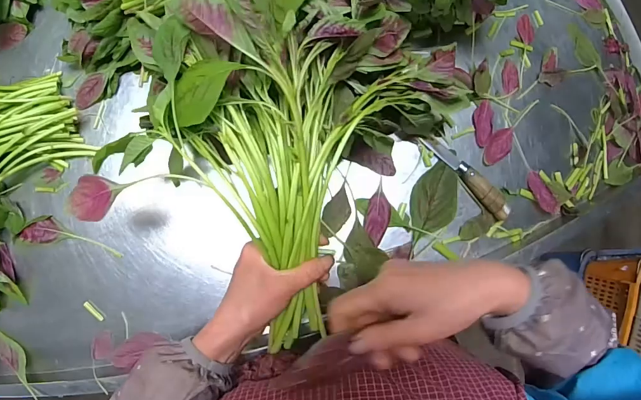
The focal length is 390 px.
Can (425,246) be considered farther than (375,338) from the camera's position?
Yes

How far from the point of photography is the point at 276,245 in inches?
13.13

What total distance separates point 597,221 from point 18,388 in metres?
0.856

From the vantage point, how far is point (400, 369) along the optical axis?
271 millimetres

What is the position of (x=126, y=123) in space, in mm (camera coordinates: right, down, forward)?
(-245, -98, 445)

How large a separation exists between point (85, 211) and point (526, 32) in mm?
633

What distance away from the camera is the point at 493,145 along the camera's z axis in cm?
48.6

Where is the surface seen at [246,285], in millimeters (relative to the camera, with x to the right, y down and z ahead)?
(-61, 73, 324)

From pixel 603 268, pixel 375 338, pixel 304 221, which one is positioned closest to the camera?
pixel 375 338

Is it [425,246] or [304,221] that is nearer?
[304,221]

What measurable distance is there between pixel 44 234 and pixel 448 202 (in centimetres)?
52.2

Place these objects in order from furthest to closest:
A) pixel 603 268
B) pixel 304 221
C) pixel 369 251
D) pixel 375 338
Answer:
pixel 603 268 → pixel 369 251 → pixel 304 221 → pixel 375 338

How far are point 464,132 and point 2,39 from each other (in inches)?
27.56

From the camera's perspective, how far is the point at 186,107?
305 millimetres

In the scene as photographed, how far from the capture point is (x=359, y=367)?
0.264 m

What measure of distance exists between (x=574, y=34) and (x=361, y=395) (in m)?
0.632

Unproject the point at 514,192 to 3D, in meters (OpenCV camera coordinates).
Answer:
(0.270, -0.005, 0.489)

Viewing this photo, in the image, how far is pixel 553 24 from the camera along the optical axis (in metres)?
0.512

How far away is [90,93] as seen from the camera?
0.427 metres

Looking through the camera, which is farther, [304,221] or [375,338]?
[304,221]

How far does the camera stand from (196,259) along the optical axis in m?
0.451

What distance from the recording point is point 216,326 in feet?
1.013

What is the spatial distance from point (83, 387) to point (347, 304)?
0.395m
